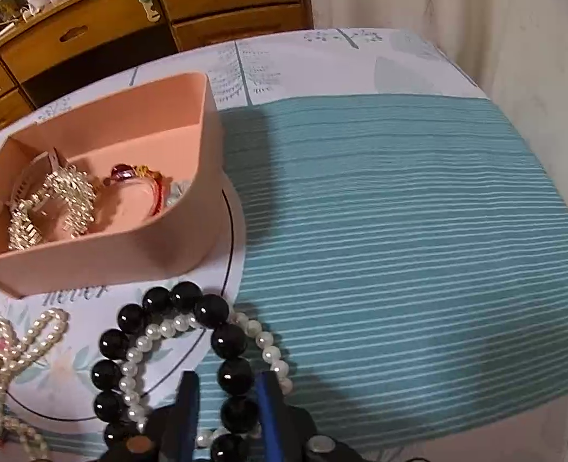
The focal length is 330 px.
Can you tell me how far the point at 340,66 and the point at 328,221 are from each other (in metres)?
0.173

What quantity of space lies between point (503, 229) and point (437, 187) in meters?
0.048

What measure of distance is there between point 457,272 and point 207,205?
0.129 metres

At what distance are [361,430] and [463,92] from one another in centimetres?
27.4

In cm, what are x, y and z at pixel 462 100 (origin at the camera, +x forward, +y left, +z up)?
(23.9, -15.5, 11.7)

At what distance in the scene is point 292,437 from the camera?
71mm

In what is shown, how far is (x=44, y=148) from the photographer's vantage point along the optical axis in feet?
0.707

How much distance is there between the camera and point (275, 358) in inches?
5.25

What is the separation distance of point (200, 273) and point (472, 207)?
0.530ft

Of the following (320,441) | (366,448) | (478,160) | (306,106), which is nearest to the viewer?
(320,441)

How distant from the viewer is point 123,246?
5.23 inches

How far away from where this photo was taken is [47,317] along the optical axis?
152mm

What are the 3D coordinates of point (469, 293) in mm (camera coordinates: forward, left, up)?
(148, -95, -26)

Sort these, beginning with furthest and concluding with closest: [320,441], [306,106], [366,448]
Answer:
[306,106]
[366,448]
[320,441]

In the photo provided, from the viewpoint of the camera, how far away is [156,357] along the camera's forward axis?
13.9 centimetres

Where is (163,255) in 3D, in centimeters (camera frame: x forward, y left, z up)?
(14.6, 5.5, -1.1)

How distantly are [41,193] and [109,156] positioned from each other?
0.197ft

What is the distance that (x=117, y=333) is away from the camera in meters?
0.136

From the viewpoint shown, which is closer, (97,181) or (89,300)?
(89,300)

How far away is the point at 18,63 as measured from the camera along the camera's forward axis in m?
0.640

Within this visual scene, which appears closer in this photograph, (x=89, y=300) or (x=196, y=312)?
(x=196, y=312)

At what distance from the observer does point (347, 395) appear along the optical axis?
12.5 cm
